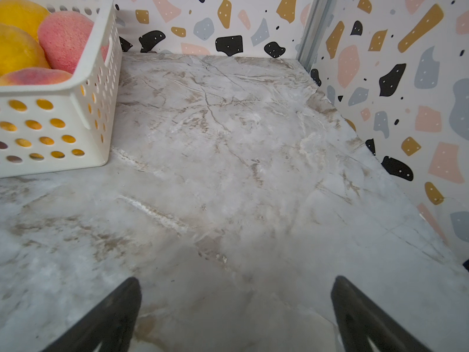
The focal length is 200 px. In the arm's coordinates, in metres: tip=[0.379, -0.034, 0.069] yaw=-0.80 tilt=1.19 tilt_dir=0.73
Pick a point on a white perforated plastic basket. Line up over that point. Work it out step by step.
White perforated plastic basket: pixel (63, 114)
Going straight down, the gripper lands at: (229, 310)
Gap right in the image: about -0.127 m
Gap up in the image: about 0.096 m
Image right, in the arm's axes = (cos(yaw), sin(yaw)) = (cos(-0.80), sin(-0.80)) = (0.697, -0.717)
Image up, in the arm's axes = (-sin(yaw), cos(yaw)) = (0.717, 0.697)
Move = gap right * image right + gap up * image up = -0.127 * (0.697, -0.717) + 0.096 * (0.717, 0.697) = (-0.020, 0.158) m
New position = tip + move = (0.379, -0.034) + (-0.020, 0.158) = (0.359, 0.124) m
Length of the move = sqrt((-0.020)^2 + 0.158^2) = 0.159 m
Lined up to begin with (within 0.02 m)? 0.159 >= 0.02, so no
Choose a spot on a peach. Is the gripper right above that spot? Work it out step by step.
Peach: pixel (30, 76)
Going straight down, the gripper lands at: (229, 310)
Gap right in the image: about -0.163 m
Gap up in the image: about 0.125 m
Image right, in the arm's axes = (cos(yaw), sin(yaw)) = (cos(-0.80), sin(-0.80)) = (0.697, -0.717)
Image up, in the arm's axes = (-sin(yaw), cos(yaw)) = (0.717, 0.697)
Move = gap right * image right + gap up * image up = -0.163 * (0.697, -0.717) + 0.125 * (0.717, 0.697) = (-0.024, 0.204) m
New position = tip + move = (0.379, -0.034) + (-0.024, 0.204) = (0.355, 0.170) m
Length of the move = sqrt((-0.024)^2 + 0.204^2) = 0.205 m
Lined up (within 0.02 m)? 0.205 >= 0.02, so no
